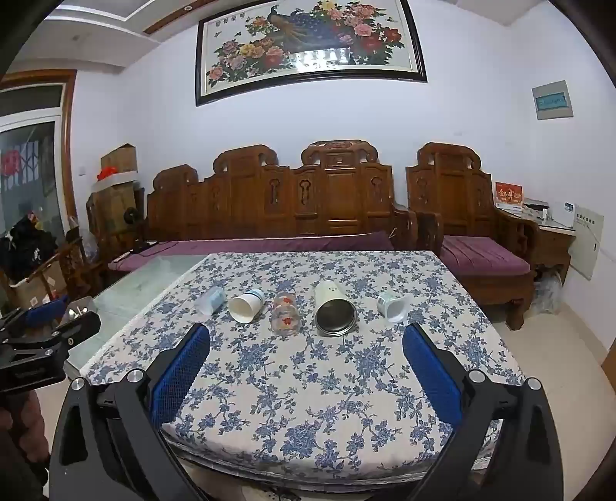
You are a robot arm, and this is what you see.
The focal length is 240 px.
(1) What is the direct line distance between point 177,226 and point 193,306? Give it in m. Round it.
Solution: 1.47 m
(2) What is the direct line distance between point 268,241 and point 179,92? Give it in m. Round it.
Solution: 1.64 m
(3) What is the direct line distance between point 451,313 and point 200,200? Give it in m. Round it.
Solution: 1.84 m
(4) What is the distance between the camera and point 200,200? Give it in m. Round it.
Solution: 1.74 m
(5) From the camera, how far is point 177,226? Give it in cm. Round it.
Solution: 182 cm
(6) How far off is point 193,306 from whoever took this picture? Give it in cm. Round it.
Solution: 64 cm
